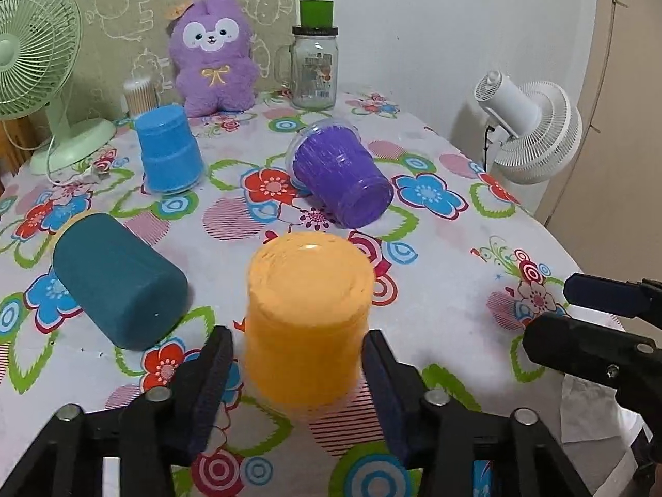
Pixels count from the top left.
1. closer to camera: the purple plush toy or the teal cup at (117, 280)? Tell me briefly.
The teal cup is nearer.
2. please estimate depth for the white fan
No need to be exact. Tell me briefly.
Close to 0.54 metres.
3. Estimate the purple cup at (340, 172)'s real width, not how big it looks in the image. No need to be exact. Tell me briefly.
Maybe 0.06 metres.
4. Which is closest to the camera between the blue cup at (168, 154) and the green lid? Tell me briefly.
The blue cup, it seems.
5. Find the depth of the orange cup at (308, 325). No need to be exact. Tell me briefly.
0.11 metres, roughly.
